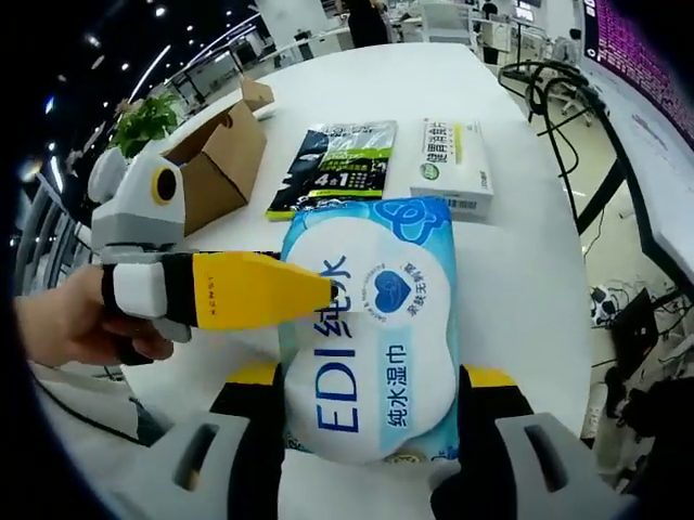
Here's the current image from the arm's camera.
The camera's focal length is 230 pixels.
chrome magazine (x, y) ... Not in the image.
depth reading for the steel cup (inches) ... Not visible.
